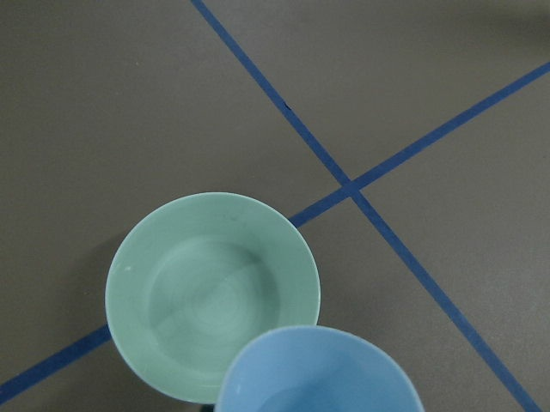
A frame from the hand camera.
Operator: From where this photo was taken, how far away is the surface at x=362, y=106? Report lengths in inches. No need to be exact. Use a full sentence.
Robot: Along the camera's viewing axis, the surface at x=362, y=106 is 14 in out.
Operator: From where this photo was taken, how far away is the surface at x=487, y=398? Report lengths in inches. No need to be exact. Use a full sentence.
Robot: Along the camera's viewing axis, the surface at x=487, y=398 is 11 in out.
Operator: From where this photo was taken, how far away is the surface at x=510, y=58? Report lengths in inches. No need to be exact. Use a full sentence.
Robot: Along the camera's viewing axis, the surface at x=510, y=58 is 16 in out.
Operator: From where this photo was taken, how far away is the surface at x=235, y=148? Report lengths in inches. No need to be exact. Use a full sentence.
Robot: Along the camera's viewing axis, the surface at x=235, y=148 is 12 in out.
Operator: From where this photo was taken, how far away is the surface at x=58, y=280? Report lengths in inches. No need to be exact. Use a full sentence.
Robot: Along the camera's viewing axis, the surface at x=58, y=280 is 10 in out.
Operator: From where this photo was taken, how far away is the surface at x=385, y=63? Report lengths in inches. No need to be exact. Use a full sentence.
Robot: Along the camera's viewing axis, the surface at x=385, y=63 is 15 in out.
